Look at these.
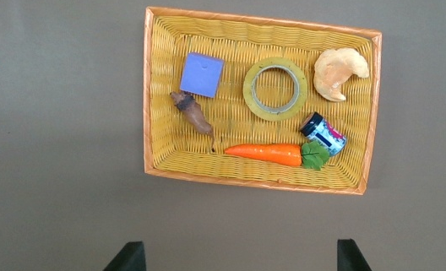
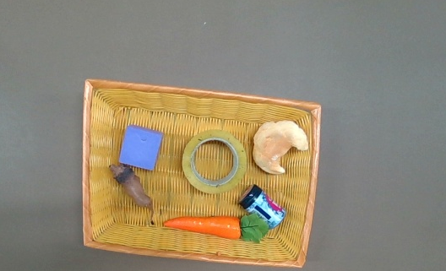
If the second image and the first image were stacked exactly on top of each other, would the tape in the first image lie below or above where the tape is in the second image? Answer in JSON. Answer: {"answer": "above"}
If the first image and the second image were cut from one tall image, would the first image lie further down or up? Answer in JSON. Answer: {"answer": "down"}
